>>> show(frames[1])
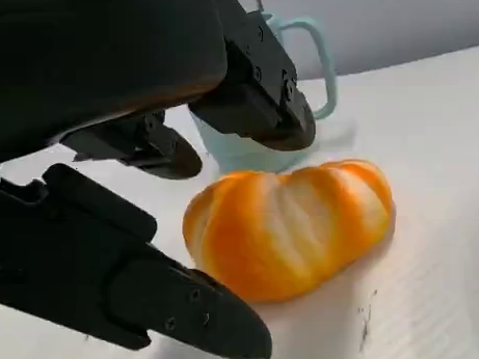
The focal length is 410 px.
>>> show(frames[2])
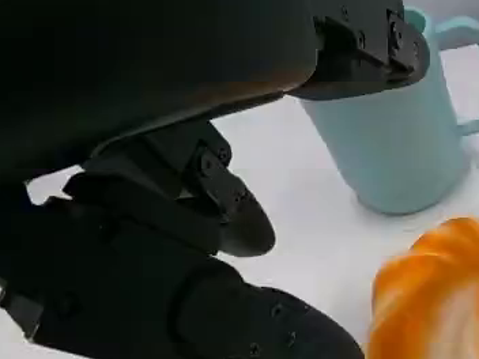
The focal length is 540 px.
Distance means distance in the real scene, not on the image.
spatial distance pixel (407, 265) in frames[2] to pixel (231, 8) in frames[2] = 17.5 centimetres
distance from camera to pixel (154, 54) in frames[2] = 6.9 centimetres
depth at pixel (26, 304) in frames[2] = 8.9 centimetres
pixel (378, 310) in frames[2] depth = 22.0 centimetres
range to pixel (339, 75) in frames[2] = 13.0 centimetres
